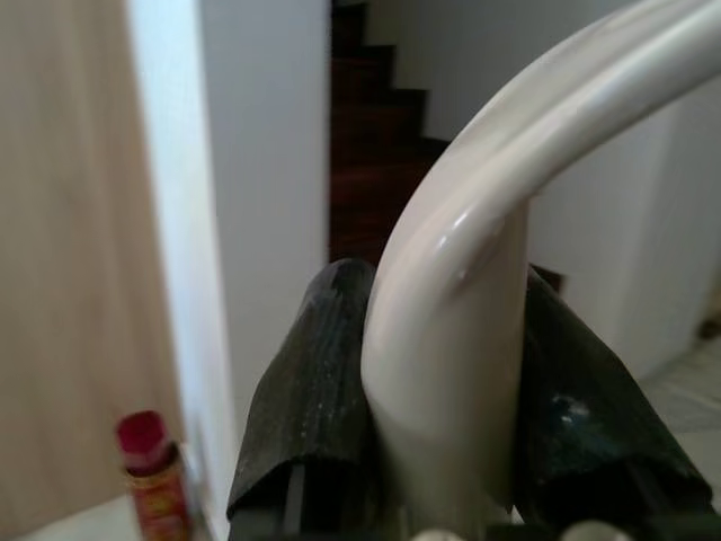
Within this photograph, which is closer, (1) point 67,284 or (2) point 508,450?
(2) point 508,450

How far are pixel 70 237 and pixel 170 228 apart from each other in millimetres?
190

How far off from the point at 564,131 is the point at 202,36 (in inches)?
18.71

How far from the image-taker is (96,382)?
0.912 metres

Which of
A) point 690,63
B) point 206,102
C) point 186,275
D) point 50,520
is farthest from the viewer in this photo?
point 50,520

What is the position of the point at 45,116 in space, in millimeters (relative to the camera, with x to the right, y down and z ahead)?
(-539, -253, 779)

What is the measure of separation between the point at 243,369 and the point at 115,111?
21.37 inches

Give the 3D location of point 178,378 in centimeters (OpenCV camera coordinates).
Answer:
(-40.1, 25.1, 100.3)

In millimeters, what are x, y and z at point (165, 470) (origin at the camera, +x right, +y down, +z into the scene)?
(-356, 376, 827)

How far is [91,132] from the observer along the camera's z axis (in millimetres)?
803

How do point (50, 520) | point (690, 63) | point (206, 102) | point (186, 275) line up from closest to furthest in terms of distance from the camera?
point (690, 63) → point (206, 102) → point (186, 275) → point (50, 520)

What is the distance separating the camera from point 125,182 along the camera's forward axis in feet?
2.739

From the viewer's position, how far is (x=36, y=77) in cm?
77.1

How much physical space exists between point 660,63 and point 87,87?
941mm

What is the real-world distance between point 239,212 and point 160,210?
40.4 centimetres

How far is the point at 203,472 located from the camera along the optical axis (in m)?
0.924

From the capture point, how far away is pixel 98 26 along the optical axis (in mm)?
788

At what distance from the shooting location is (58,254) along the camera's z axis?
32.10 inches

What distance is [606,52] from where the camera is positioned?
0.200 feet

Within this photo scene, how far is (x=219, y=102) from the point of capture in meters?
0.477

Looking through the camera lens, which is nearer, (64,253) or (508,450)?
(508,450)

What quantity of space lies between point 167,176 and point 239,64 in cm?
34.9
